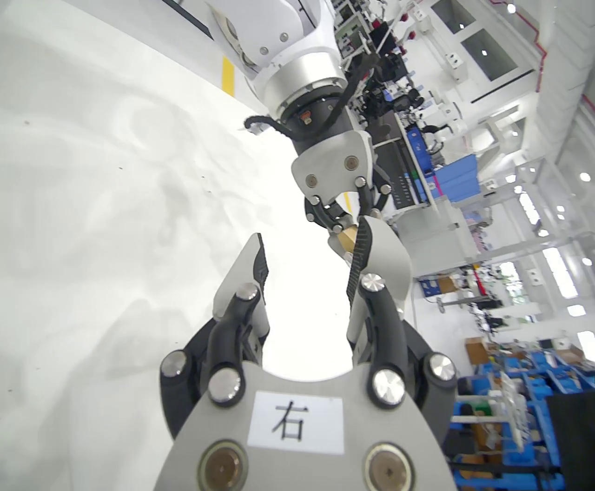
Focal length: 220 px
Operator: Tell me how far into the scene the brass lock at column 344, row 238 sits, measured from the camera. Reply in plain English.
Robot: Looks like 21.0 centimeters.
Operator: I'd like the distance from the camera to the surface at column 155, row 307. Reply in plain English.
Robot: 21.0 centimeters or so.
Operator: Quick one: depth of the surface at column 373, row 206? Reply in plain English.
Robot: About 20.4 centimeters.
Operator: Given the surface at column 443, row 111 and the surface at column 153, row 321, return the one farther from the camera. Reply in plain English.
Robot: The surface at column 443, row 111 is the more distant one.
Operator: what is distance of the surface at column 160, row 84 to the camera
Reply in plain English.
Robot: Maybe 30.5 centimeters.
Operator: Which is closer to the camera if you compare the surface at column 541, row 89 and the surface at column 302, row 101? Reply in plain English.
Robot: That would be the surface at column 302, row 101.
